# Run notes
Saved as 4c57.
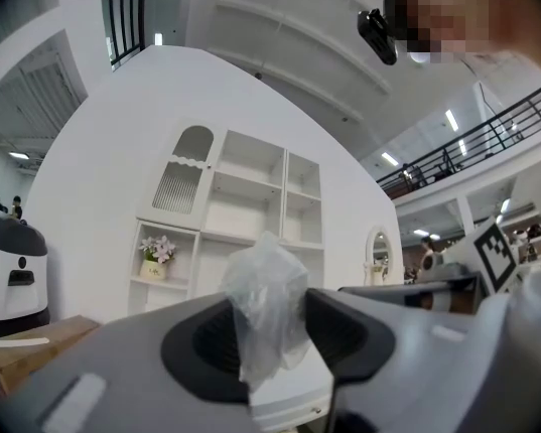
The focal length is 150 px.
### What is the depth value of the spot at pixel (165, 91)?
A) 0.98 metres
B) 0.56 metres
A) 0.98 metres

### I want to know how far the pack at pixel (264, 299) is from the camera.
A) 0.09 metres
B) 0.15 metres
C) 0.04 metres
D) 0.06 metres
A) 0.09 metres

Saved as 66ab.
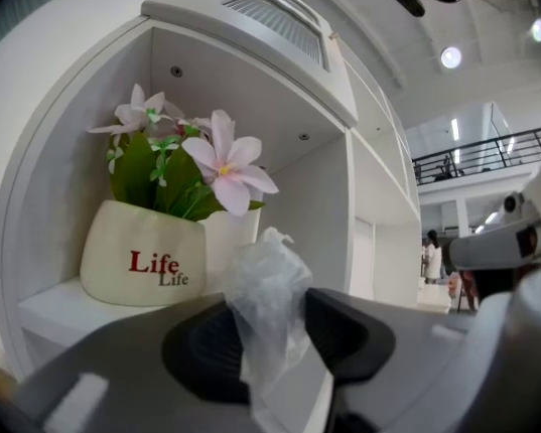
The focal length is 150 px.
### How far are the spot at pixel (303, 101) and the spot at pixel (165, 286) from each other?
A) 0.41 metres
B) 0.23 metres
B) 0.23 metres

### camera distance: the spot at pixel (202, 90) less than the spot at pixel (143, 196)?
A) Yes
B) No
B) No

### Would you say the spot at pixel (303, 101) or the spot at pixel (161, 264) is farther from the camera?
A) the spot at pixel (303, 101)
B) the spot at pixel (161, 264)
A) the spot at pixel (303, 101)

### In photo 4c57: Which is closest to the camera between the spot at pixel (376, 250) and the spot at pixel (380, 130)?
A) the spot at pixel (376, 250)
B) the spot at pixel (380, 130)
A) the spot at pixel (376, 250)

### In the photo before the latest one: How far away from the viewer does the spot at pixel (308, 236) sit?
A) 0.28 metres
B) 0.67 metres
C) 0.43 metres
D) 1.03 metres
D) 1.03 metres

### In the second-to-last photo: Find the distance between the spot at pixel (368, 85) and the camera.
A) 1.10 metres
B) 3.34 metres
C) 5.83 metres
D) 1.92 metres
B) 3.34 metres

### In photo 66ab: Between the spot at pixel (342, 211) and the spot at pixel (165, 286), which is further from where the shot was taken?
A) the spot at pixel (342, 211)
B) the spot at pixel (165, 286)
A) the spot at pixel (342, 211)

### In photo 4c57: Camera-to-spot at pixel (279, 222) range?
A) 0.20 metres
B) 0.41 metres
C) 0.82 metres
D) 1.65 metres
C) 0.82 metres

